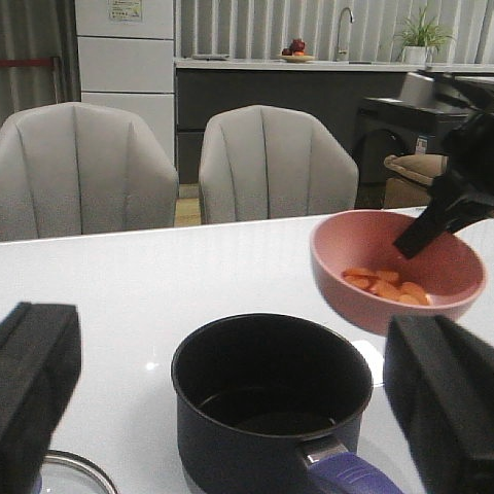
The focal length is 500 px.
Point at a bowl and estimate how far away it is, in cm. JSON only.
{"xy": [353, 239], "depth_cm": 43.5}
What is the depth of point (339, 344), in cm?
46.3
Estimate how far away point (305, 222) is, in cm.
103.2
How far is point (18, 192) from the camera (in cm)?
123.2
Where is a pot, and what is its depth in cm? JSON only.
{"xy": [273, 388], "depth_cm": 52.1}
